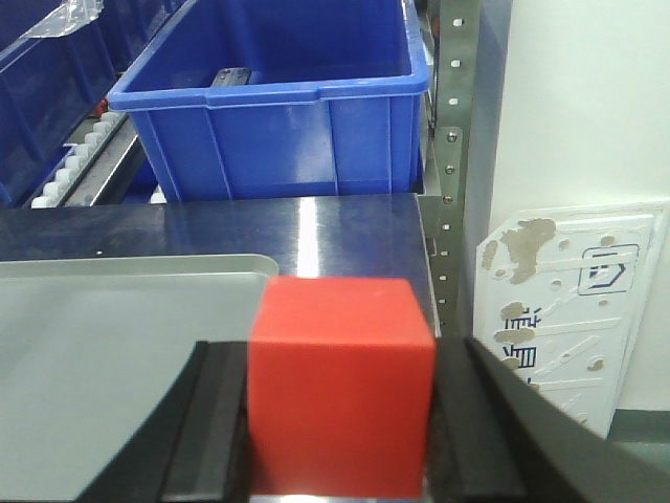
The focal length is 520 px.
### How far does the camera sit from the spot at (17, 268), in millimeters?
512 millimeters

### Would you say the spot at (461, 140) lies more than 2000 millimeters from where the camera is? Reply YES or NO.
NO

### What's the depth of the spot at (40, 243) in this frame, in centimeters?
57.9 centimeters

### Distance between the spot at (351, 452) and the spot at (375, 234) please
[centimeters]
45.3 centimeters

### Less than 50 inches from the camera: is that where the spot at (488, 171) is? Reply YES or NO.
YES

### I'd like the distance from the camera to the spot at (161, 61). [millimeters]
672 millimeters

